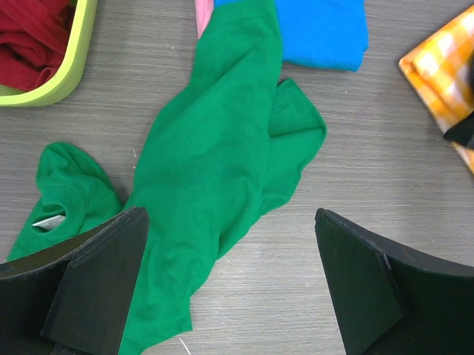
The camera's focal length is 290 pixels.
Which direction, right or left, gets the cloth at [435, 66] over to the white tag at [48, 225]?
left
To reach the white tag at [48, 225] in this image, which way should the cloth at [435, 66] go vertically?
down
